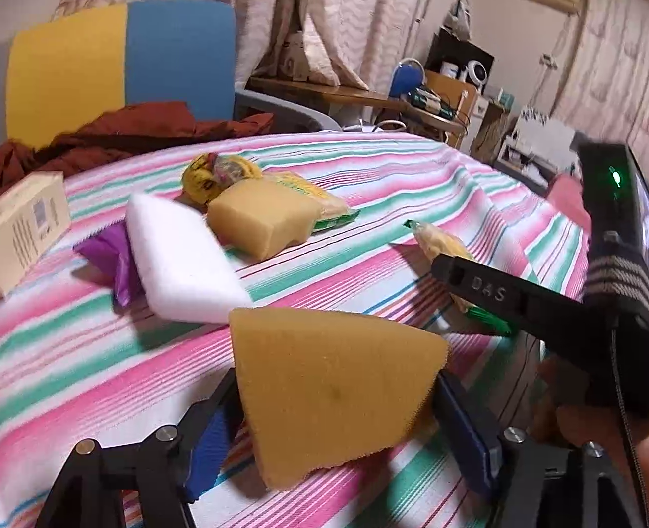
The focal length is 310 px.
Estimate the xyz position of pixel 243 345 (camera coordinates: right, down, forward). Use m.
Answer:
(-0.024, 0.024, 0.086)

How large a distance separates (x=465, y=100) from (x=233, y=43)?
5.426 feet

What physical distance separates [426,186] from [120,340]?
391 millimetres

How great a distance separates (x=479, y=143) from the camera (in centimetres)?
223.1

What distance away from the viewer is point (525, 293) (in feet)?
0.327

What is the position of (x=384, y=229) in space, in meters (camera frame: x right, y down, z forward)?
(0.055, -0.032, 0.275)

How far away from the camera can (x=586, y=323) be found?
0.257ft

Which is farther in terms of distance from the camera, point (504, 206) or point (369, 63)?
point (369, 63)

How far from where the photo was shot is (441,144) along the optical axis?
65.5 centimetres

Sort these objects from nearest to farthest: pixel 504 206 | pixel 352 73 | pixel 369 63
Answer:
pixel 504 206, pixel 352 73, pixel 369 63

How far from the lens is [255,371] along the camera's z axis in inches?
3.39

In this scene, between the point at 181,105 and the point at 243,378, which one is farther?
the point at 181,105

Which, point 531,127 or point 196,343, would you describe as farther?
point 531,127

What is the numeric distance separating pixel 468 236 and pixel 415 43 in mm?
1982

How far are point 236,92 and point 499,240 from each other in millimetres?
956

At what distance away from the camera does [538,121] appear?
2.022 meters

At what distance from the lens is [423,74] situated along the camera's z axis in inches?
68.60

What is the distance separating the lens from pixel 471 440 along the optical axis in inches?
2.66

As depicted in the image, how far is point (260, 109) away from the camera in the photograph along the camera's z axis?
821 mm

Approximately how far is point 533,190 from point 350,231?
2544mm

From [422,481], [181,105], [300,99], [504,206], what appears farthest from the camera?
[300,99]

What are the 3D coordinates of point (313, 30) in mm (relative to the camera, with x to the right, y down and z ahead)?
(-58, -934, 951)

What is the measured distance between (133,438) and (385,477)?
0.362 ft
